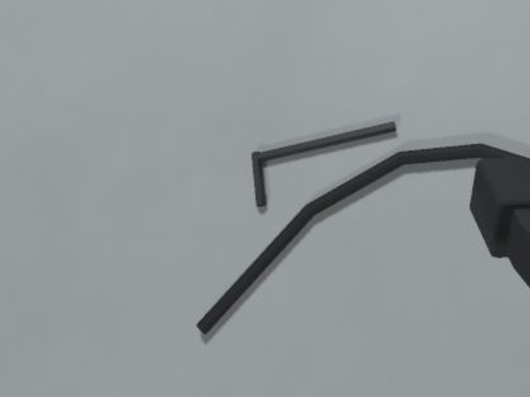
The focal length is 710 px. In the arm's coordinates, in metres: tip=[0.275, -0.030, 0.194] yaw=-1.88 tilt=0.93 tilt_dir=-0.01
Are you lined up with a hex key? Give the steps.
Hex key: at (308, 147)
Going straight down, the gripper lands at: (334, 269)
Offset right in the picture ≈ -0.006 m
Offset up in the picture ≈ 0.040 m
Picture right, in the arm's axes = (cos(yaw), sin(yaw)) = (cos(-1.88), sin(-1.88)) = (-0.304, -0.953)
Picture up, in the arm's axes = (-sin(yaw), cos(yaw)) = (0.953, -0.304)
Move = offset right × picture right + offset up × picture up = -0.006 × (-0.304, -0.953) + 0.040 × (0.953, -0.304) = (0.040, -0.006) m
Target = tip + move = (0.275, -0.030) + (0.040, -0.006) = (0.315, -0.036) m
Distance to move = √(0.040² + (-0.006)²) = 0.040 m
Lined up (within 0.02 m)? 0.040 ≥ 0.02, so no
